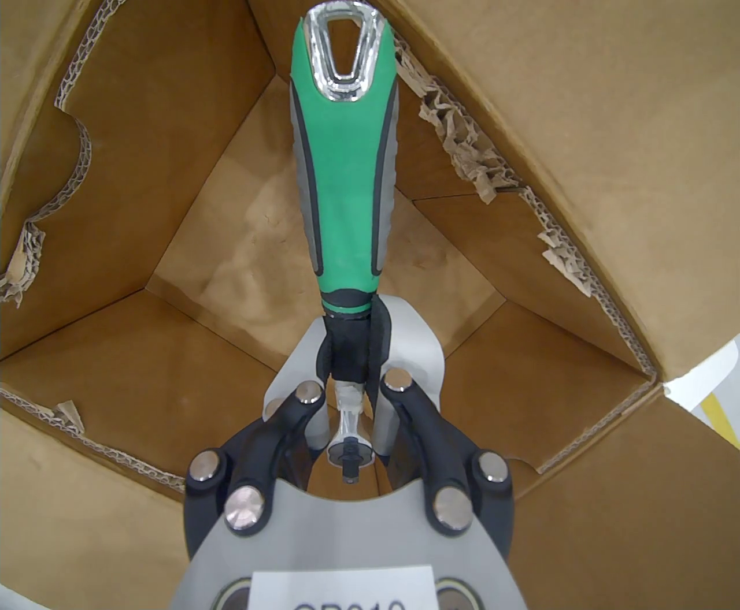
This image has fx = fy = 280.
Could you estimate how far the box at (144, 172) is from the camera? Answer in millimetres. 146 mm
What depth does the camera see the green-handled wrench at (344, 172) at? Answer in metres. 0.08 m
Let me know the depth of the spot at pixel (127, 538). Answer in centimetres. 14 cm
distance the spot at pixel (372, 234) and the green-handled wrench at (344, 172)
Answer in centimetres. 2 cm
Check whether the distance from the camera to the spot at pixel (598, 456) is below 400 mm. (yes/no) yes
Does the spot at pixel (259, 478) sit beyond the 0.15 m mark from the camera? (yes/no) no
